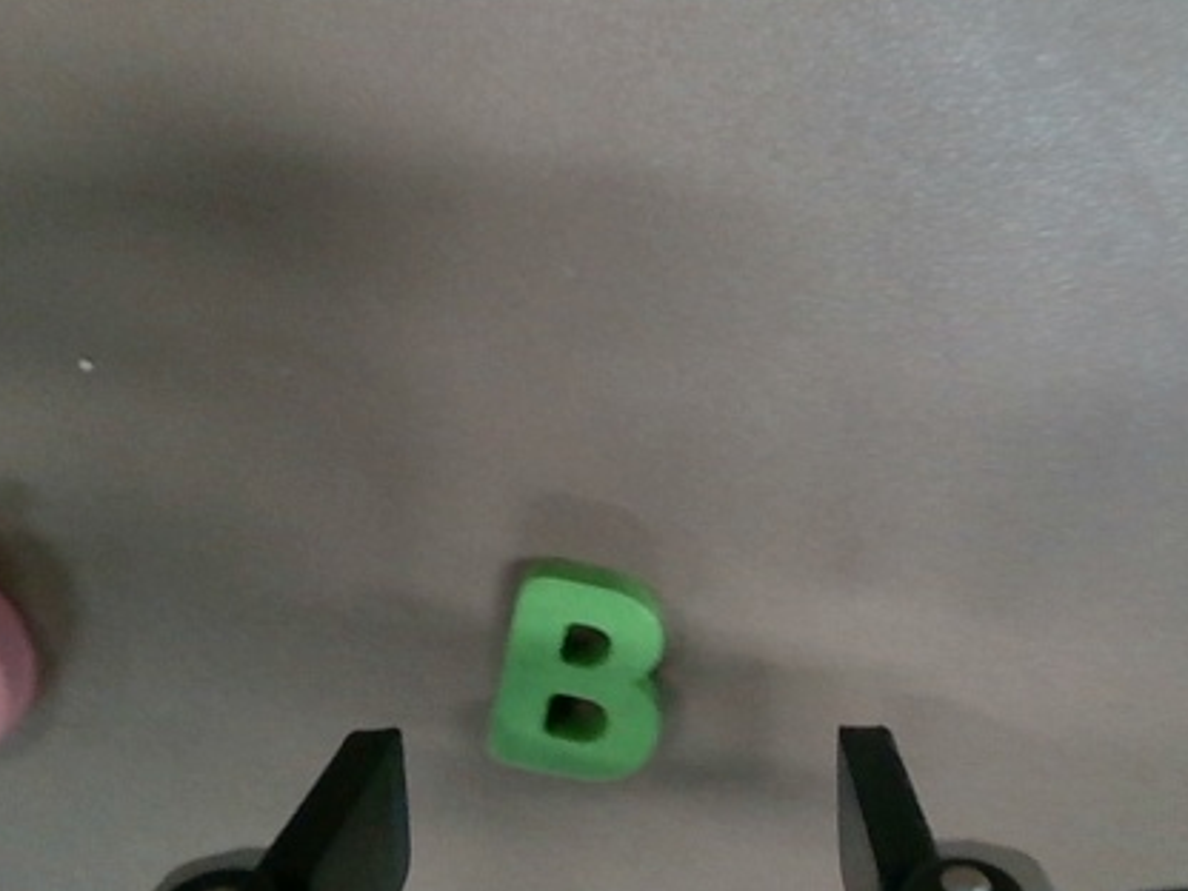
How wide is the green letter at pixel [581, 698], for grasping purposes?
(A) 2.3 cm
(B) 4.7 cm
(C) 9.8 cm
A
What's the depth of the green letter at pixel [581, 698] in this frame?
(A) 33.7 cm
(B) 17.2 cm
B
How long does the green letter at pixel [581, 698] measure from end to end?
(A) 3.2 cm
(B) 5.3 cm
A
